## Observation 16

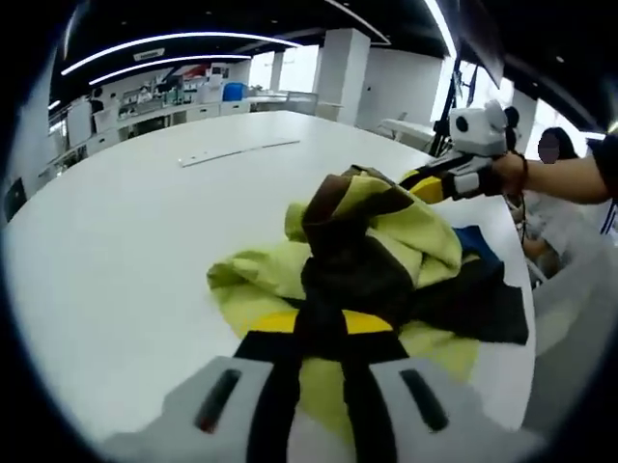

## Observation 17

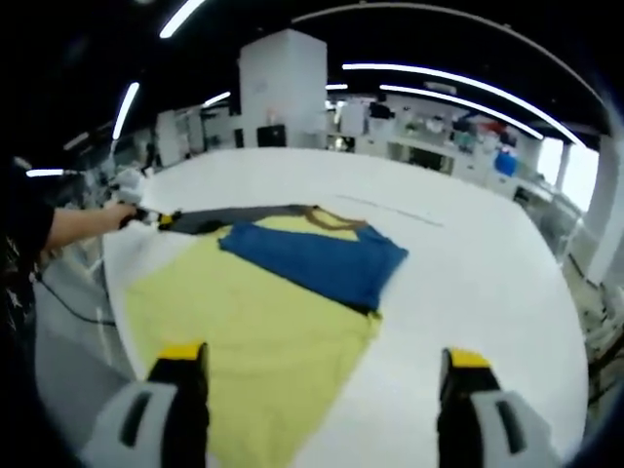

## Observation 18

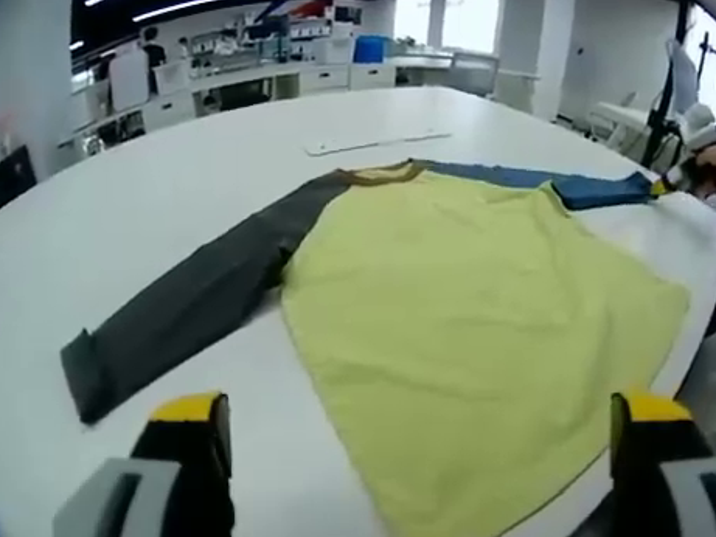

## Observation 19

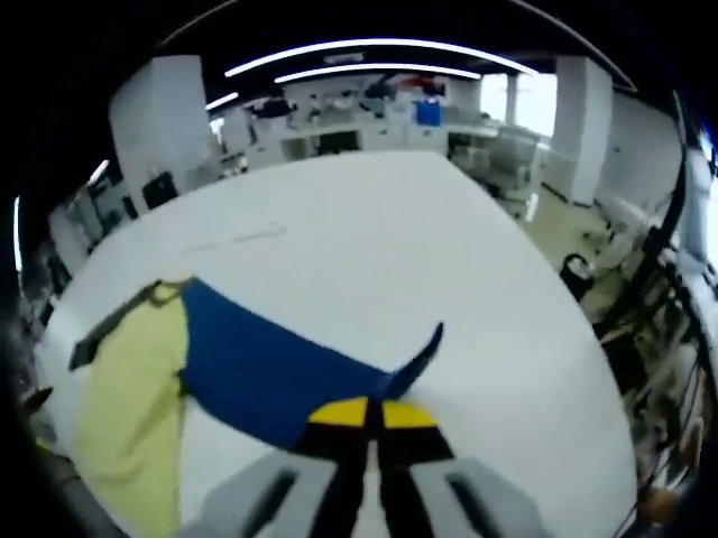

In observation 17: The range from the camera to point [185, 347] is 8 cm.
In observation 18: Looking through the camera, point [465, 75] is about 237 cm away.
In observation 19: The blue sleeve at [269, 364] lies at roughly 21 cm from the camera.
